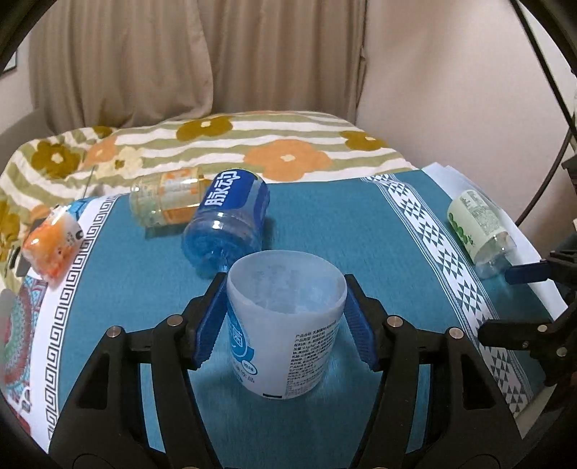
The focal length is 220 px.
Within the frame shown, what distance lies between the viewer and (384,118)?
1049 millimetres

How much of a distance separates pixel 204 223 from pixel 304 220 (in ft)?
0.413

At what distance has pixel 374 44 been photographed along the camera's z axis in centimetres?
91.5

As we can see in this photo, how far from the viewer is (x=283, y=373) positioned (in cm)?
9.1

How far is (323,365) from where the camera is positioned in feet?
0.339

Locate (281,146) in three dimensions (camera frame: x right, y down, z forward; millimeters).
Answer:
(-23, -278, 797)

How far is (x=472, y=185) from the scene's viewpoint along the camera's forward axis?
10.79 inches

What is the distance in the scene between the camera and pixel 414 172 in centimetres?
37.3

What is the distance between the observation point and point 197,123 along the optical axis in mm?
918

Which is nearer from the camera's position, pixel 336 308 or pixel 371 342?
pixel 371 342

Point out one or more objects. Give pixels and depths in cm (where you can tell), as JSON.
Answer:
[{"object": "clear orange-labelled bottle", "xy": [169, 198]}, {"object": "teal cloth", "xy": [343, 224], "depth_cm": 25.0}, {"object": "cup", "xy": [284, 324], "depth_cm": 8.4}, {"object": "blue plastic bottle", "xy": [230, 220], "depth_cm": 15.9}, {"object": "small orange packet", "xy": [52, 245]}]

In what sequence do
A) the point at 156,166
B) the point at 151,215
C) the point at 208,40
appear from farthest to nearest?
the point at 208,40, the point at 156,166, the point at 151,215

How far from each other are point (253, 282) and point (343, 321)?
0.318 ft

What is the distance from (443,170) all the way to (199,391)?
486mm

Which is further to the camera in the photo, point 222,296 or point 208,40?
point 208,40

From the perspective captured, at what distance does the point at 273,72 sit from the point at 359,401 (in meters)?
1.425

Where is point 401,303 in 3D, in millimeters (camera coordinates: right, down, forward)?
(106, 76, 176)

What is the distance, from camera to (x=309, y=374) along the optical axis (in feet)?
0.318
